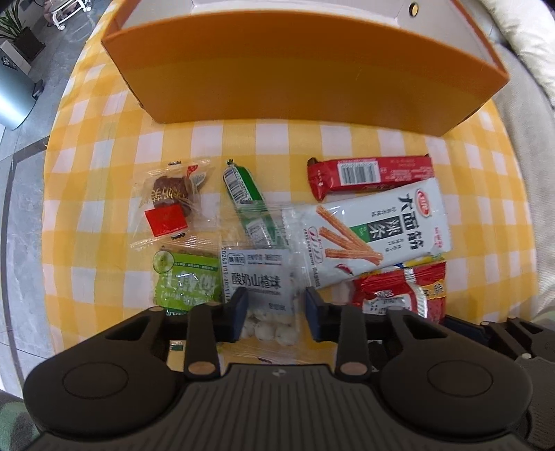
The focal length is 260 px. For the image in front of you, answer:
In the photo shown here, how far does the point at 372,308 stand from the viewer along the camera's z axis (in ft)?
0.582

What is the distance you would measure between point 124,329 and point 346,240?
15.4 centimetres

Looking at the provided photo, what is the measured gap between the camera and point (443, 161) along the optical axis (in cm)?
21.9

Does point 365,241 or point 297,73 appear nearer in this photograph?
point 297,73

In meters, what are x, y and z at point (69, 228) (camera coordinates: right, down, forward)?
(-0.196, -0.004, 0.185)

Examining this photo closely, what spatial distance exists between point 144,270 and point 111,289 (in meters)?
0.037

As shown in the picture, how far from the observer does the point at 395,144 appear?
218mm

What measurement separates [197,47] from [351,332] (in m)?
0.169

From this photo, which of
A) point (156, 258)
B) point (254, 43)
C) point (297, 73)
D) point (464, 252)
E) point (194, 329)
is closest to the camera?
point (194, 329)

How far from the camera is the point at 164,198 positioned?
0.167 meters

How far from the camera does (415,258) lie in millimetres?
182

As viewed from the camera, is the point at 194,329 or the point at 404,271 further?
the point at 404,271

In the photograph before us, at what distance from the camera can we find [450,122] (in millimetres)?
192

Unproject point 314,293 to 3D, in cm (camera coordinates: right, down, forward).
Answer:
(1.8, 3.1, 13.0)

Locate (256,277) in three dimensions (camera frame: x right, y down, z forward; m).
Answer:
(-0.014, 0.028, 0.157)

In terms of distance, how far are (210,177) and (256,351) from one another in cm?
14.4

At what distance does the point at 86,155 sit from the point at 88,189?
0.041 m

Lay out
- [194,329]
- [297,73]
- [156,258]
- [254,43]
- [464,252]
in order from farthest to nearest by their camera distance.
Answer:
1. [464,252]
2. [156,258]
3. [297,73]
4. [254,43]
5. [194,329]

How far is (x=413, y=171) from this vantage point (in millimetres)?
200

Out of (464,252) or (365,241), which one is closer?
(365,241)

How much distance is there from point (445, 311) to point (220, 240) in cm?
20.9

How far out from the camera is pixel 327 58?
136 millimetres

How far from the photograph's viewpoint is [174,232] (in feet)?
0.564
